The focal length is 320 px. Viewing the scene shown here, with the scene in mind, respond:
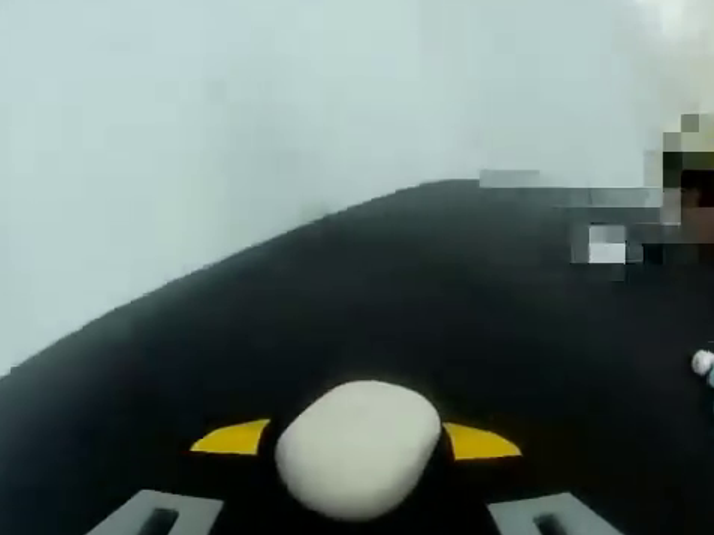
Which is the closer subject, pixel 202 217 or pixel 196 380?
pixel 196 380

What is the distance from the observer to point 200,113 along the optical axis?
1.126ft

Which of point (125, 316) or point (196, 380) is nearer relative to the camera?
point (196, 380)

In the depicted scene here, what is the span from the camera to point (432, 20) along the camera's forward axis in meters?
0.609

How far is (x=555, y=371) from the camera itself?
0.136 meters

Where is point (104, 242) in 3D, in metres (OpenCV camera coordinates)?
(-0.298, -0.033, 0.287)

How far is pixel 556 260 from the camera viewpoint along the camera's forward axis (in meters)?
0.254

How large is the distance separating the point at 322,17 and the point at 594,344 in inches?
23.50

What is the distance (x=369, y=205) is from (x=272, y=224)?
188 millimetres

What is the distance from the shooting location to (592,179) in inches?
22.12

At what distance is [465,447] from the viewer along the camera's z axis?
8.0 centimetres

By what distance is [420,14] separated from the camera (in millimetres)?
612

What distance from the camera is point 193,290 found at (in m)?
0.311

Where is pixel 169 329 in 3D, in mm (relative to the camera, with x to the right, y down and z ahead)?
(-163, 52, 237)

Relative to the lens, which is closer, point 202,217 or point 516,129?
point 202,217

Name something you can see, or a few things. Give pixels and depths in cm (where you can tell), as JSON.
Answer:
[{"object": "pale wall", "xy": [242, 90], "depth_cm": 37.8}, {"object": "white oval charging case", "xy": [358, 448]}, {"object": "black table", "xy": [498, 316], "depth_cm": 19.3}]

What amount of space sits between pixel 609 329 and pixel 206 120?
0.471 metres

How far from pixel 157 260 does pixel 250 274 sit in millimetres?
140
